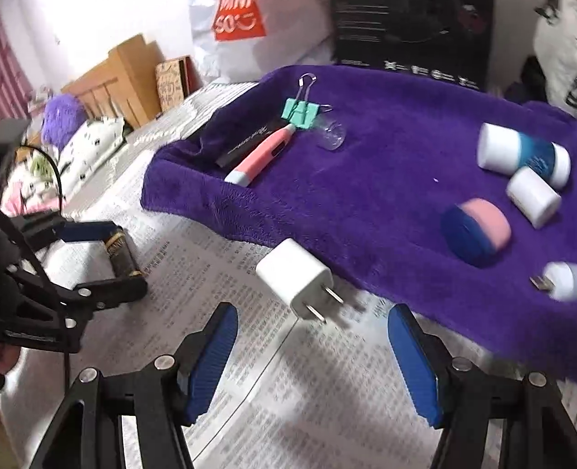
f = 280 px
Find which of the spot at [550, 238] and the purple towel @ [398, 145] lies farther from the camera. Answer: The purple towel @ [398, 145]
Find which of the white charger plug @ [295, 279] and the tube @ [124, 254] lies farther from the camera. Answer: The tube
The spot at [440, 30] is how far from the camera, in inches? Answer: 8.8 inches
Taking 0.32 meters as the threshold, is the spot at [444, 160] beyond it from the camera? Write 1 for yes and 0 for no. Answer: 0
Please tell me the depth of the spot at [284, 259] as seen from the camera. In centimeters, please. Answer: 13.5 centimeters
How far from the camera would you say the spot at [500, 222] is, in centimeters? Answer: 12.5 centimeters
